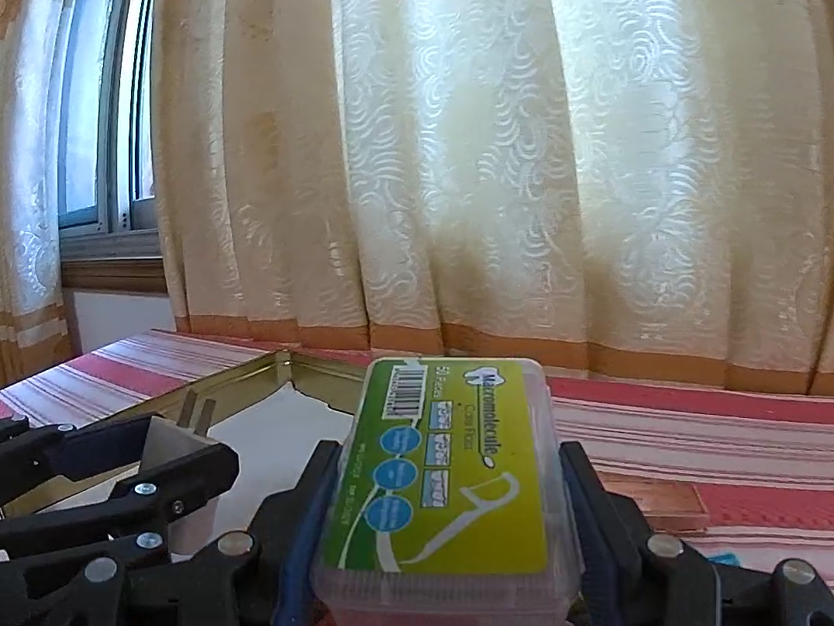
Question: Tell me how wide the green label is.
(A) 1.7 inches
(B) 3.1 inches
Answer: (A) 1.7 inches

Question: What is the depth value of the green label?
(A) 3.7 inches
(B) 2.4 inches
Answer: (A) 3.7 inches

